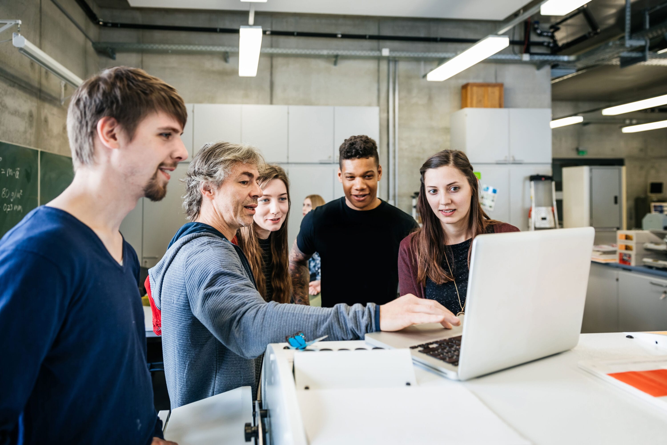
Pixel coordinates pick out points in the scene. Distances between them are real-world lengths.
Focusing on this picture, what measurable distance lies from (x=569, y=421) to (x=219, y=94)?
17.3 ft

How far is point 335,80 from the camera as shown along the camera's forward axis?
545cm

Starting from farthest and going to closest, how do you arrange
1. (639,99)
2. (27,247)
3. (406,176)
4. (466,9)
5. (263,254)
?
1. (639,99)
2. (406,176)
3. (466,9)
4. (263,254)
5. (27,247)

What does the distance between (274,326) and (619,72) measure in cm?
805

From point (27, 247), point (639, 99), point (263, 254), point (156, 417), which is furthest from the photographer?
point (639, 99)

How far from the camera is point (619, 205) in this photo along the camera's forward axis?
8.12m

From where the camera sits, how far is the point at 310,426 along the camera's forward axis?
61 cm

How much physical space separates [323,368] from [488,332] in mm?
320

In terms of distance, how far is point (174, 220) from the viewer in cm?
466

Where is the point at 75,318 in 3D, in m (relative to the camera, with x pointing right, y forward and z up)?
(-0.42, 0.70, -0.15)

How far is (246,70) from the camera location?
172 inches

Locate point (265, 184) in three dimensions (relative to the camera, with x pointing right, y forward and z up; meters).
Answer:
(-0.33, 2.09, 0.18)

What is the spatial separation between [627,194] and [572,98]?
2.58 m

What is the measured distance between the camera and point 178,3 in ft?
14.3

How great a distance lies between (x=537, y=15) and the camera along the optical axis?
5.59m

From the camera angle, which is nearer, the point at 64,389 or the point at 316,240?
the point at 64,389

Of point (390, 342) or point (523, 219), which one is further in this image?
point (523, 219)

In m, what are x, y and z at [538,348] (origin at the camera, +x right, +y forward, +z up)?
(0.45, 0.94, -0.27)

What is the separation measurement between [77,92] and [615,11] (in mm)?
6300

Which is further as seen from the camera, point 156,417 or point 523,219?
point 523,219

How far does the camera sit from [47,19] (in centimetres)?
377

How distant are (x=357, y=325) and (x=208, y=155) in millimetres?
718

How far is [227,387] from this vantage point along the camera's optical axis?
3.73 ft
